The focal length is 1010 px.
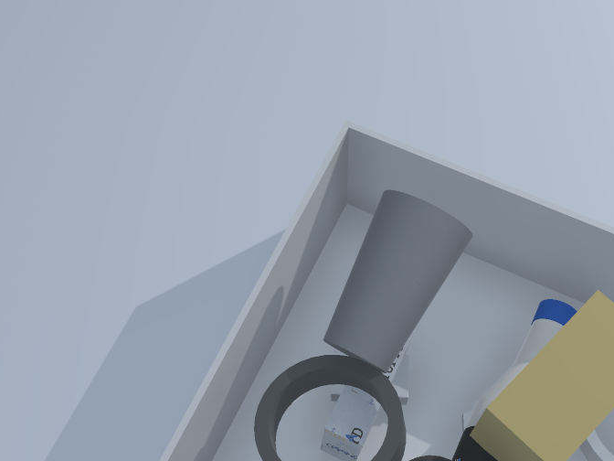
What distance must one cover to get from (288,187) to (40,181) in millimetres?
204

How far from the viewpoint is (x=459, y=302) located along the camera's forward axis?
2.551 ft

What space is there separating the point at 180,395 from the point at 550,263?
11.44 inches

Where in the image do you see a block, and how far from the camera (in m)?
(568,385), 0.591 m

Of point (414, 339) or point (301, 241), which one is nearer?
point (301, 241)

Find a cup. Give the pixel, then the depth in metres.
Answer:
(395,277), 0.644 metres

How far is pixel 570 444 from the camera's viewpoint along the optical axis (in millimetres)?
577

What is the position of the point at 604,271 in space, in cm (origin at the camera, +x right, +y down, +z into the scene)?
(21.1, 2.9, 71.9)

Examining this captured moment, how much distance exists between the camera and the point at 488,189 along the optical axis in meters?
0.697

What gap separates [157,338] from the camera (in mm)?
774

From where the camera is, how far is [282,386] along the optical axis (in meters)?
0.659

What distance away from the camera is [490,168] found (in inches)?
32.72

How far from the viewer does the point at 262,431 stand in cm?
64.3

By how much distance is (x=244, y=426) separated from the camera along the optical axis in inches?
29.11

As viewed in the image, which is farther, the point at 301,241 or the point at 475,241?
the point at 475,241

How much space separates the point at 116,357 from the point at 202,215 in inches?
5.25

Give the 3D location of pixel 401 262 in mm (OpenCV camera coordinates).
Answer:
(60, 20, 645)

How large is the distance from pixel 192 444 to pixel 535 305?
0.946ft

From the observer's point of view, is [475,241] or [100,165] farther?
[100,165]
